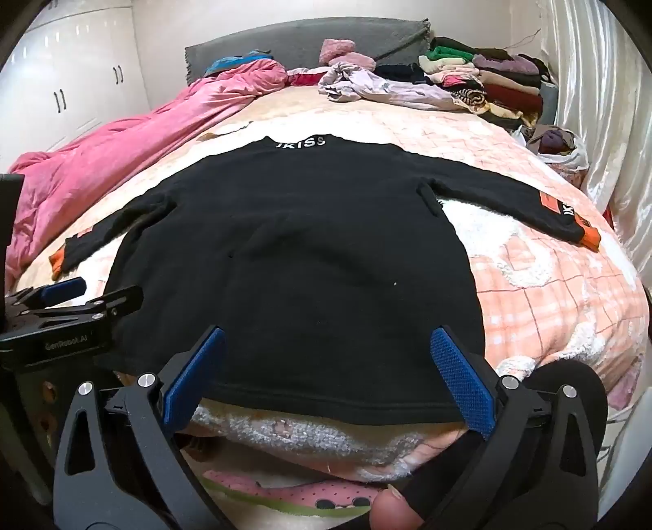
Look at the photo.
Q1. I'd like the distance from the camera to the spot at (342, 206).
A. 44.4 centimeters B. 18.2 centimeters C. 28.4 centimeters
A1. C. 28.4 centimeters

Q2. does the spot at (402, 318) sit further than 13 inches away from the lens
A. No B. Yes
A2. A. No

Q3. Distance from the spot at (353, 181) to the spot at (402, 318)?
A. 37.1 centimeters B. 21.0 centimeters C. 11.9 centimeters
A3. B. 21.0 centimeters

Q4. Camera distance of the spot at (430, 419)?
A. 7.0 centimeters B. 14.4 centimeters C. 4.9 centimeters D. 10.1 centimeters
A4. B. 14.4 centimeters

